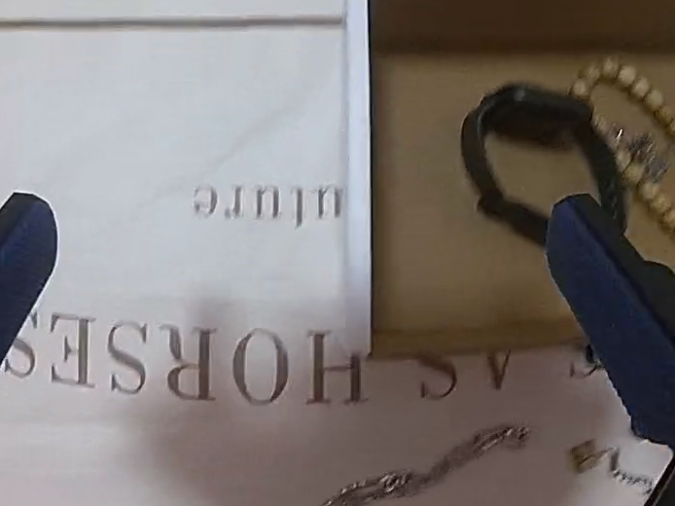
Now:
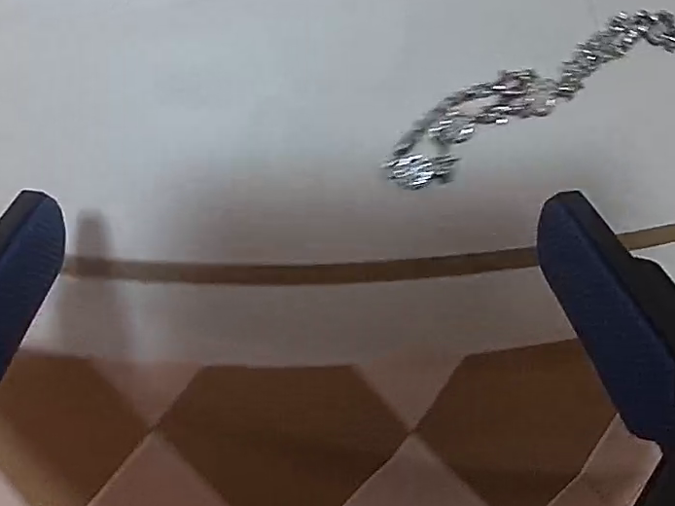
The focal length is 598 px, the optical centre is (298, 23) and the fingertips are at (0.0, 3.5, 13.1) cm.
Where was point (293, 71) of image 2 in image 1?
[249, 469]
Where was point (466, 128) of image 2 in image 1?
[360, 501]
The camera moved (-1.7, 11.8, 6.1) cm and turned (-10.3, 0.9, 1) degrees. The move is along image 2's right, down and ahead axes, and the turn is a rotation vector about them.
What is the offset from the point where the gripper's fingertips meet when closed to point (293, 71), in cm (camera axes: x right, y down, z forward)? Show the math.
Match in image 1: (249, 469)
Lens distortion: too large to triangulate
Depth by eye ≈ 13.7 cm
Right of the camera = (x - centre x) * depth / focal length = (293 - 298) * 13.7 / 598 = -0.1 cm
Down from the camera = (y - centre y) * depth / focal length = (71 - 23) * 13.7 / 598 = 1.1 cm
Offset = (right, down, depth) - fingertips = (-0.1, 1.1, 13.7) - (0.0, 3.5, 13.1) = (-0.1, -2.4, 0.6) cm
Between the fingers? no
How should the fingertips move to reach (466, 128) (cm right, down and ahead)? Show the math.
Match in image 1: (360, 501)
Lens distortion: too large to triangulate
Depth by eye ≈ 13.4 cm
Right of the camera = (x - centre x) * depth / focal length = (466 - 298) * 13.4 / 598 = 3.8 cm
Down from the camera = (y - centre y) * depth / focal length = (128 - 23) * 13.4 / 598 = 2.4 cm
Offset = (right, down, depth) - fingertips = (3.8, 2.4, 13.4) - (0.0, 3.5, 13.1) = (3.8, -1.1, 0.3) cm
Between the fingers? maybe
